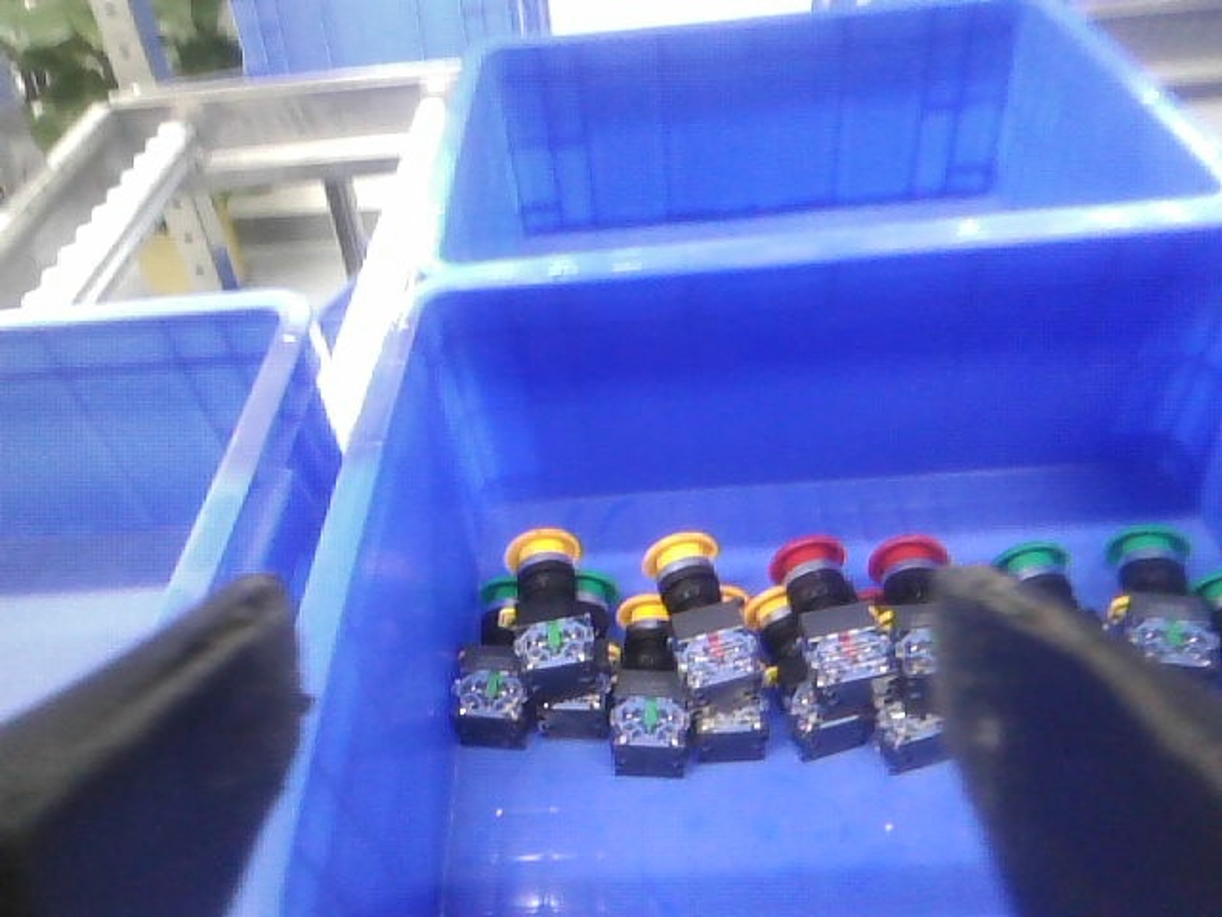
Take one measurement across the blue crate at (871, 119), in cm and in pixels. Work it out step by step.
Real size ≈ 42.5 cm
Edges: (447, 146), (1175, 107)
Size in the image = √((1175 − 447)² + (146 − 107)²) = 729 px
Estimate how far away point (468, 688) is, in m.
0.44
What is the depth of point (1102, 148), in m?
0.58
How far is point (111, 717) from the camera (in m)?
0.07
